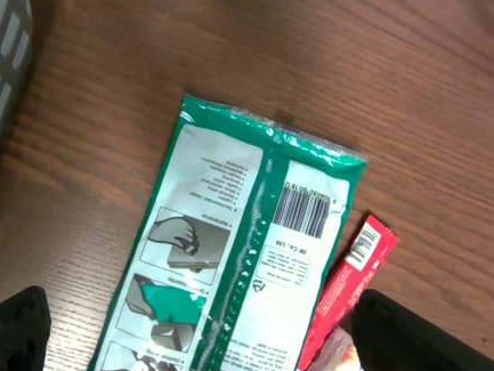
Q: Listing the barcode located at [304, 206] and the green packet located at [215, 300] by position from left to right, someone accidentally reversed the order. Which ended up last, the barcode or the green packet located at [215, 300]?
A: the green packet
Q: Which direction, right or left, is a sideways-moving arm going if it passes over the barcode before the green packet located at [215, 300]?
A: left
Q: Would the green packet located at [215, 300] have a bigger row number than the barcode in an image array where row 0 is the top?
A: yes
